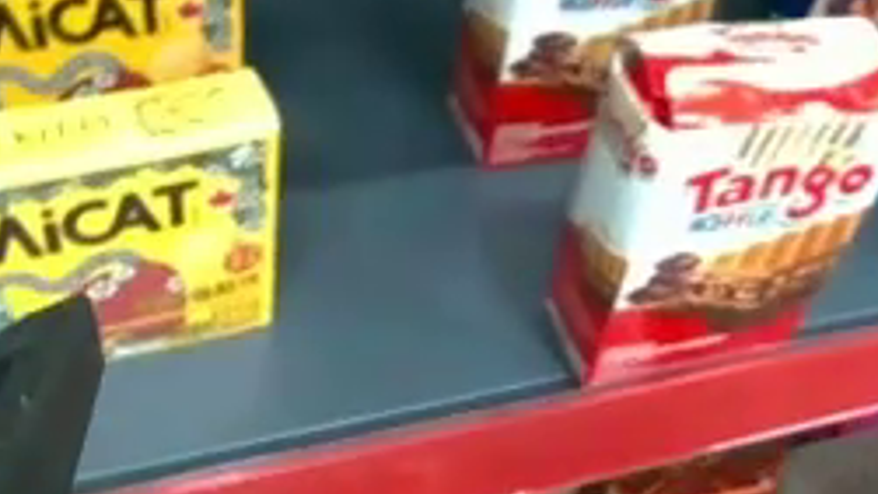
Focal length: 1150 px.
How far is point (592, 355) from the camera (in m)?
0.444
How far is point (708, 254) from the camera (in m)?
0.413
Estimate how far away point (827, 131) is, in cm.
37.9
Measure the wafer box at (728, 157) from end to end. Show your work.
Actual size ≈ 15.5 cm
Edges: (589, 379), (816, 18)
Apparent size = √((816 - 589)² + (379 - 18)²) = 426 px
